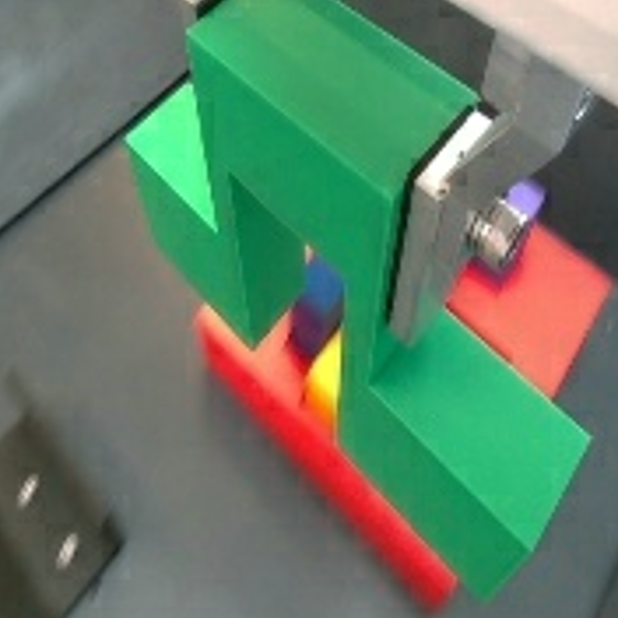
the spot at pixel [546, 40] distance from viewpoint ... 7.1 centimetres
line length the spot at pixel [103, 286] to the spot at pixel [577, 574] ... 42.1 centimetres
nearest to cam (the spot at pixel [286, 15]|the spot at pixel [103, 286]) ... the spot at pixel [286, 15]
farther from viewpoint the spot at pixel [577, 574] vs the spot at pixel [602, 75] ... the spot at pixel [577, 574]
